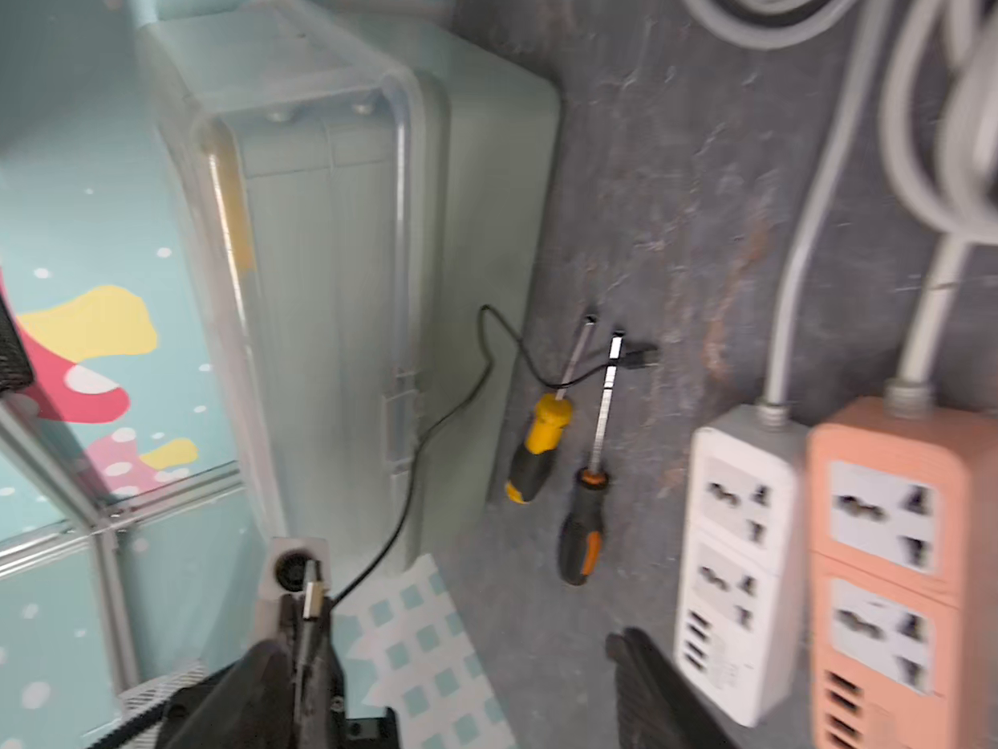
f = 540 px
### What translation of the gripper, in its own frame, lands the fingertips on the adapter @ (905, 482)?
right by 16.2 centimeters, down by 2.8 centimeters, forward by 9.4 centimeters

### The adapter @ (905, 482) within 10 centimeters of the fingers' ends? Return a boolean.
false

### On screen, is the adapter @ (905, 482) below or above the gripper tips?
above

